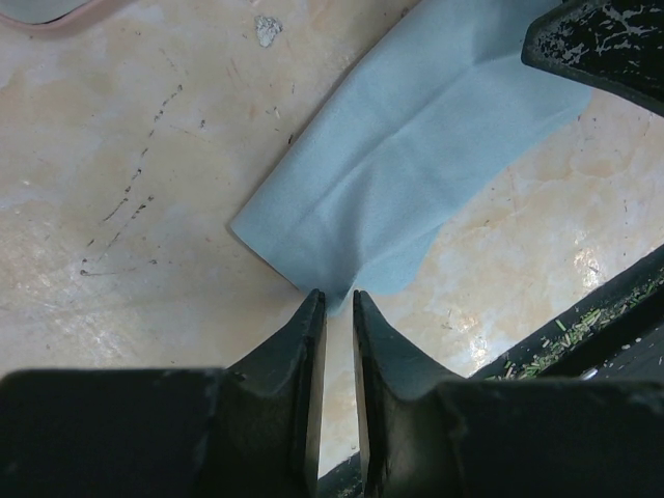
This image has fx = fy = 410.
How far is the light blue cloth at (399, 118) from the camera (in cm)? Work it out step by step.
Actual size ≈ 6.7 cm
Opposite edges: (352, 72), (475, 194)
Size in the image = √((475 − 352)² + (194 − 72)²) = 173 px
Depth = focal length × actual size / size in the image = 410 × 6.7 / 173 = 15.9 cm
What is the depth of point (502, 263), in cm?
17.6
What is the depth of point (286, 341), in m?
0.097
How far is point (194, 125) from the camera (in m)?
0.129
